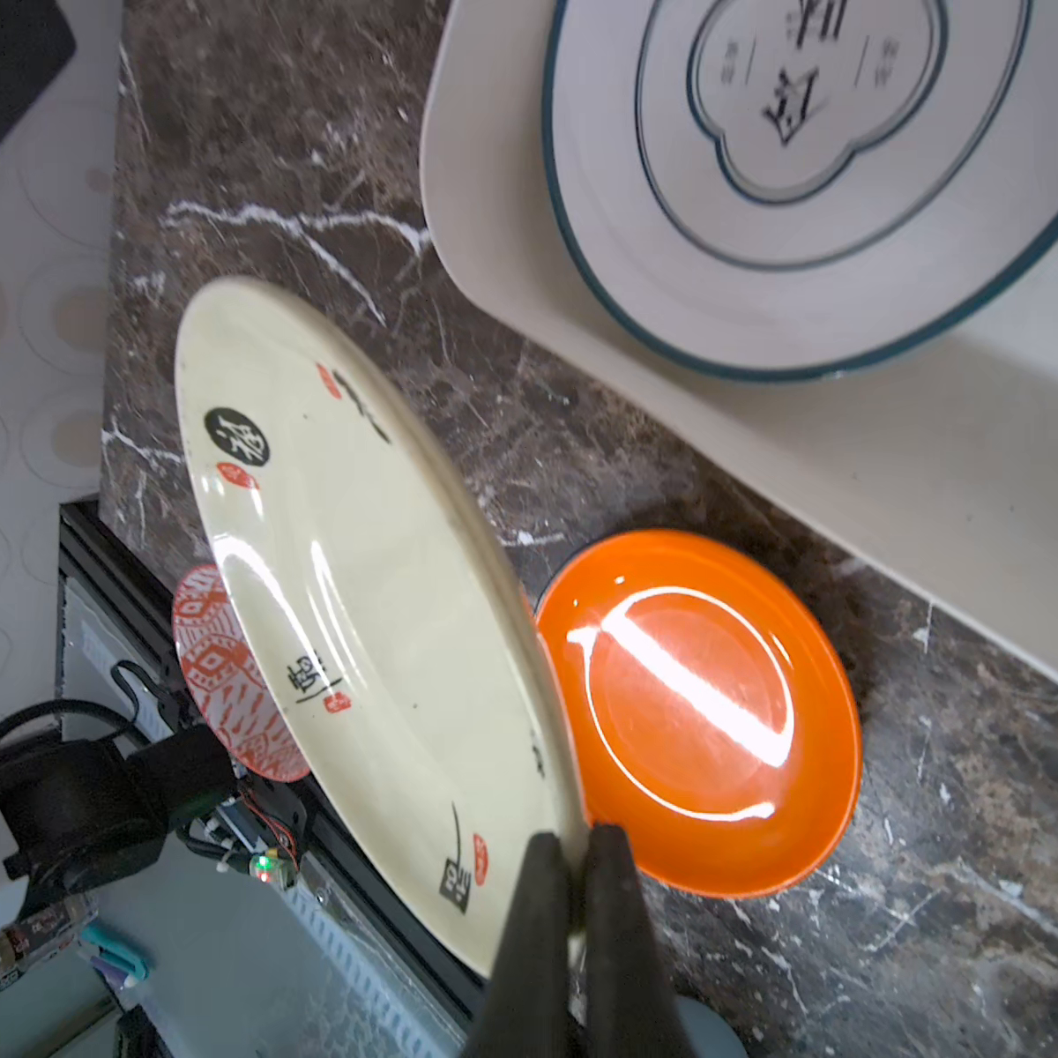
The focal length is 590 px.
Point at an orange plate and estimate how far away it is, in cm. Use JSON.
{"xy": [699, 670], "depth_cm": 26.3}
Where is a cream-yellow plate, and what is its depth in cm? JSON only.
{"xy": [359, 556], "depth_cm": 14.1}
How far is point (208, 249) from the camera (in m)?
0.41
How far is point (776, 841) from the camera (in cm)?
24.8
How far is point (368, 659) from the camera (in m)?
0.15
